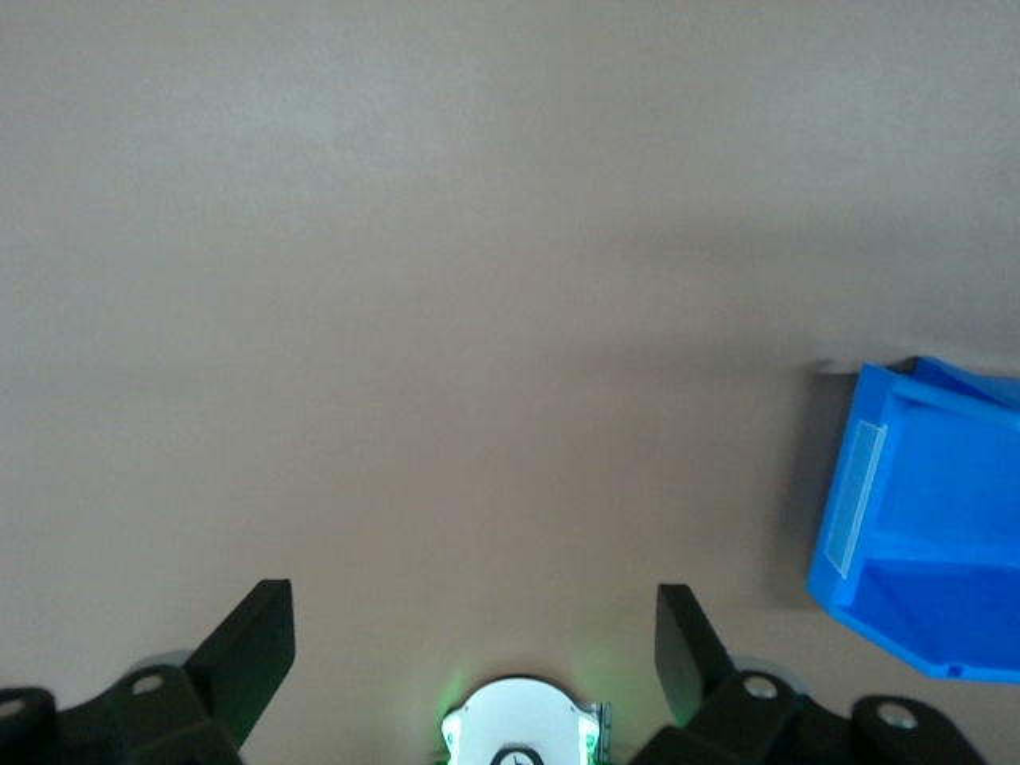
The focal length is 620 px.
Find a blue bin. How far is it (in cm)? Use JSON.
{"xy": [915, 566], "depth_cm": 63.3}
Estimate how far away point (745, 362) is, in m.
0.572
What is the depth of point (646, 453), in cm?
60.6
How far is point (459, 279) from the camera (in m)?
0.555
